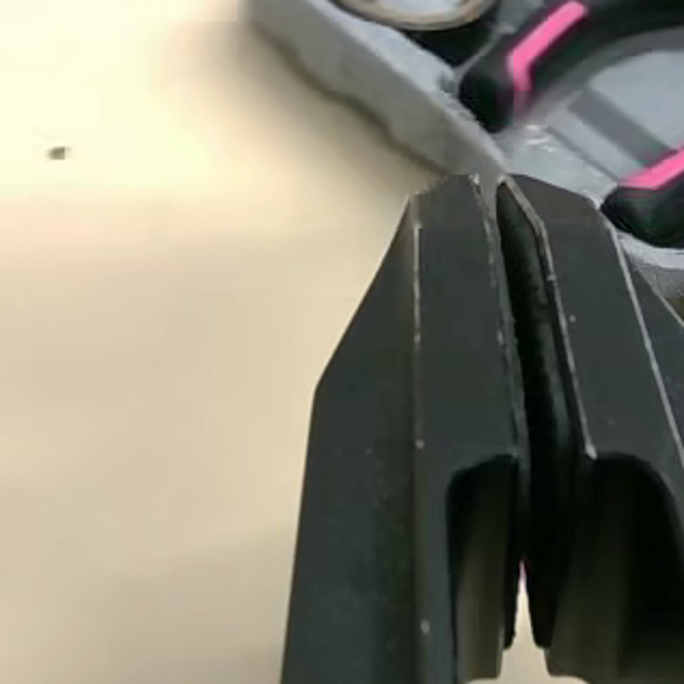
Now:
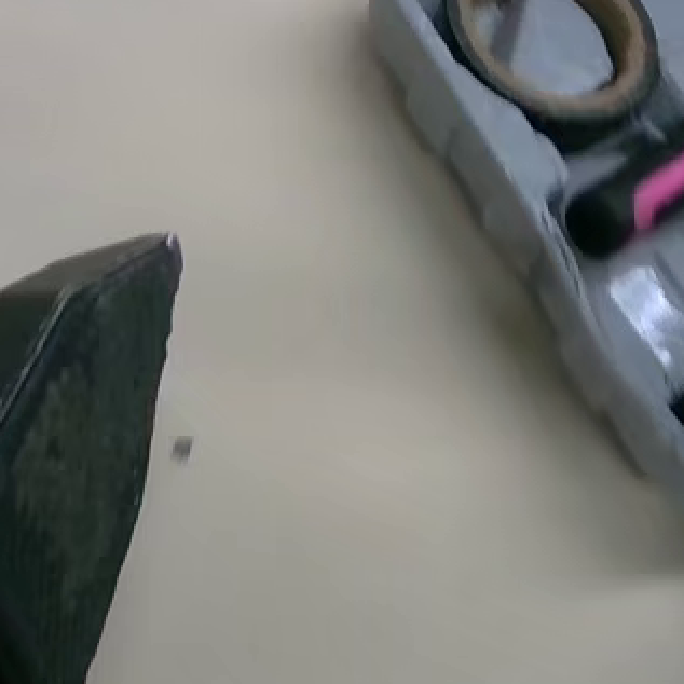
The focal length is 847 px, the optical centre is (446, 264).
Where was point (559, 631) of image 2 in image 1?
hidden
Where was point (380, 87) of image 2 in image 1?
[273, 61]
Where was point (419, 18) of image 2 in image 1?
out of view
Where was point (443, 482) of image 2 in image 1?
hidden
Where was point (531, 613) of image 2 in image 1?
hidden
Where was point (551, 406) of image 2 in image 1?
hidden
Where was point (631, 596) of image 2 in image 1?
hidden
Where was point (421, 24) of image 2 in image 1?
out of view
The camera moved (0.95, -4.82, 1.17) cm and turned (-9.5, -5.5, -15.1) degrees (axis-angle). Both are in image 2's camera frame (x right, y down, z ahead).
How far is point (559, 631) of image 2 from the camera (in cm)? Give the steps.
In image 1: hidden, so can't triangulate
Estimated depth ≈ 13.1 cm
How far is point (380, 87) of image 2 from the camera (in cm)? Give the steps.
In image 1: (273, 61)
Lens distortion: small
With the camera's turn undone = (273, 61) rotated by (9.5, 5.5, 15.1) degrees = (428, -120)
Disparity in y = -120 − 87 = -207 px
Pixels from centre = -120 − 264 = -384 px
Depth = (focal length × move down − pixels from centre × move ahead) / disparity = (847 × (-4.82) − (-384) × 1.17) / (-207) = (-4082.54 − (-449.28)) / (-207) = -3633.26 / (-207) = 17.6 cm
